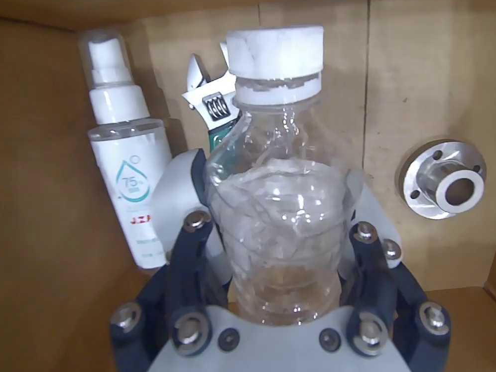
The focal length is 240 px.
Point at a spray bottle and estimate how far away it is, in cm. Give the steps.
Position in the image: (130, 146)
Opposite edges: (95, 158), (165, 136)
Size in the image = sqrt((165 - 95)^2 + (158 - 136)^2) = 73 px
Physical size: about 3.8 cm
Depth = focal length * physical size / size in the image = 240 * 3.8 / 73 = 12.5 cm
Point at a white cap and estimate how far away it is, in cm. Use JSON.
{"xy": [287, 53], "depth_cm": 7.3}
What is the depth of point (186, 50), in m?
0.14
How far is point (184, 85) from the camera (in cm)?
15.2
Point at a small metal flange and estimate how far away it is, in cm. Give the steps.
Position in the image: (442, 183)
Opposite edges: (404, 198), (483, 159)
Size in the image = sqrt((483 - 404)^2 + (198 - 159)^2) = 88 px
Physical size: about 5.7 cm
Depth = focal length * physical size / size in the image = 240 * 5.7 / 88 = 15.5 cm
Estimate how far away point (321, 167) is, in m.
0.09
